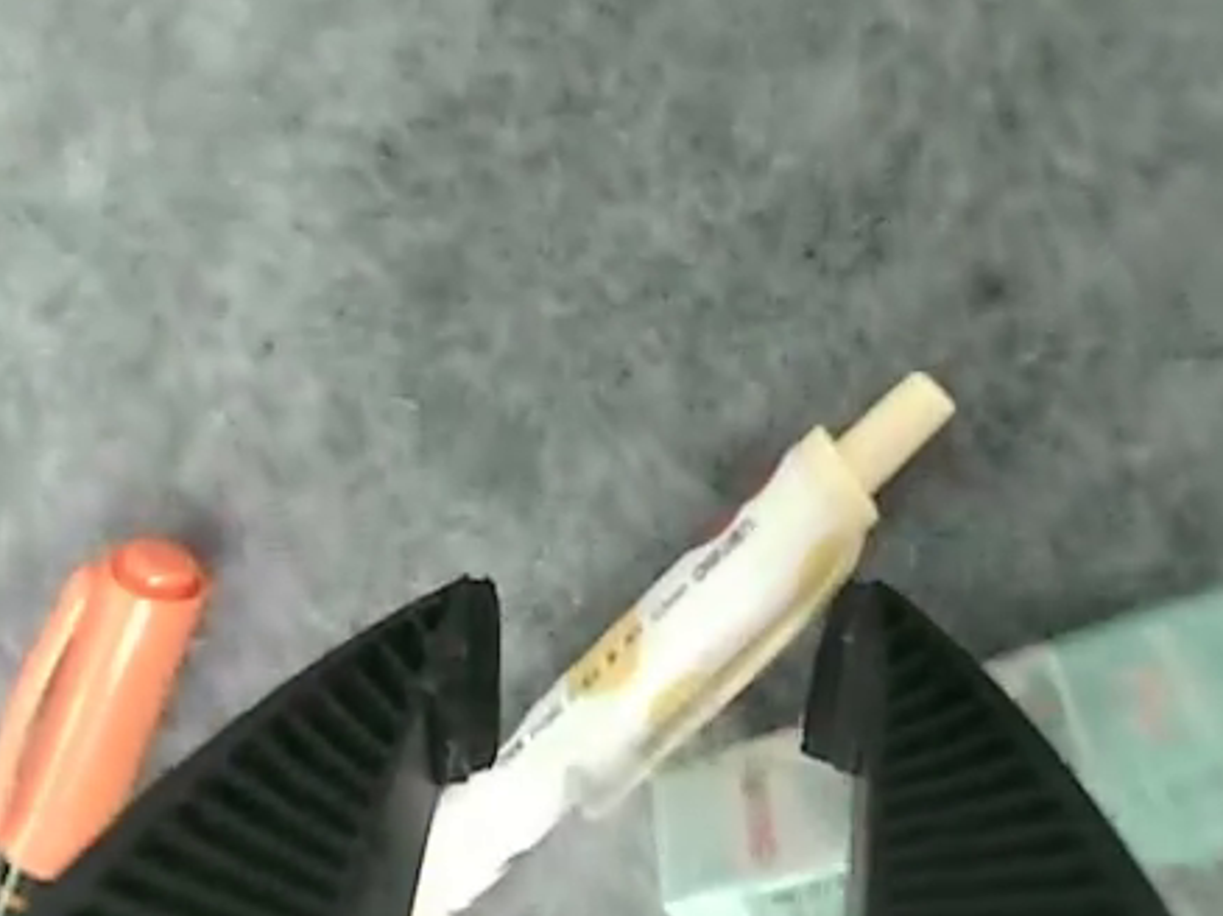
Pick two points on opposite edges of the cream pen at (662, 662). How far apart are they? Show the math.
True size ≈ 1.3 cm
Endpoints: (620, 620), (713, 713)
Apparent size = √((713 - 620)² + (713 - 620)²) = 132 px
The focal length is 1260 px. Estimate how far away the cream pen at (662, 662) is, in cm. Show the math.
Distance = focal length · true size / apparent size = 1260 · 1.3 / 132 = 12.4 cm
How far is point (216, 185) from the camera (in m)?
0.135
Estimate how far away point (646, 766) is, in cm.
13.0
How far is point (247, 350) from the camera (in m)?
0.138
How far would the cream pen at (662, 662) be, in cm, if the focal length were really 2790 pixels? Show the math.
Distance = focal length · true size / apparent size = 2790 · 1.3 / 132 = 27.5 cm
